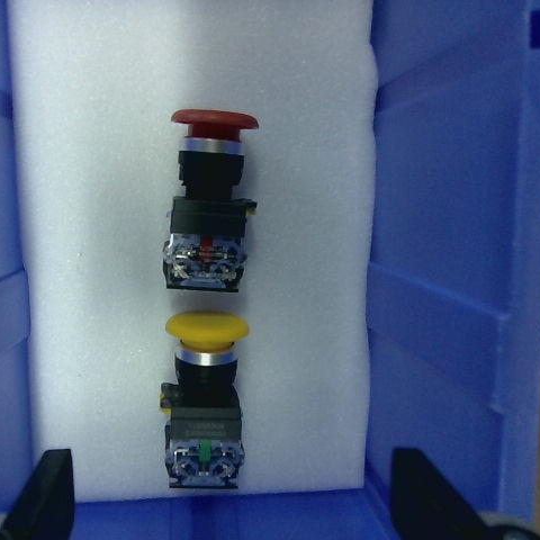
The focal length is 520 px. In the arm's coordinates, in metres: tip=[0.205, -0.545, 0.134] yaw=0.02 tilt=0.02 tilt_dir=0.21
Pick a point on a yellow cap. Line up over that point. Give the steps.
Yellow cap: at (201, 331)
Spot straight below the gripper: (221, 379)
Gap right in the picture ≈ -0.009 m
Gap up in the picture ≈ 0.023 m
Picture right, in the arm's axes = (cos(yaw), sin(yaw)) = (cos(0.02), sin(0.02)) = (1.000, 0.020)
Picture up, in the arm's axes = (-sin(yaw), cos(yaw)) = (-0.020, 1.000)
Move = gap right × picture right + gap up × picture up = -0.009 × (1.000, 0.020) + 0.023 × (-0.020, 1.000) = (-0.009, 0.023) m
New position = tip + move = (0.205, -0.545) + (-0.009, 0.023) = (0.196, -0.522) m
Distance to move = √((-0.009)² + 0.023²) = 0.025 m
Already lined up (within 0.02 m)? 0.025 ≥ 0.02, so no
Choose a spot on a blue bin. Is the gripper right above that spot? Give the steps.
Blue bin: at (461, 252)
Spot straight below the gripper: (221, 379)
Gap right in the picture ≈ 0.078 m
Gap up in the picture ≈ 0.060 m
Picture right, in the arm's axes = (cos(yaw), sin(yaw)) = (cos(0.02), sin(0.02)) = (1.000, 0.020)
Picture up, in the arm's axes = (-sin(yaw), cos(yaw)) = (-0.020, 1.000)
Move = gap right × picture right + gap up × picture up = 0.078 × (1.000, 0.020) + 0.060 × (-0.020, 1.000) = (0.077, 0.062) m
New position = tip + move = (0.205, -0.545) + (0.077, 0.062) = (0.282, -0.483) m
Distance to move = √(0.077² + 0.062²) = 0.099 m
Lined up (within 0.02 m)? 0.099 ≥ 0.02, so no
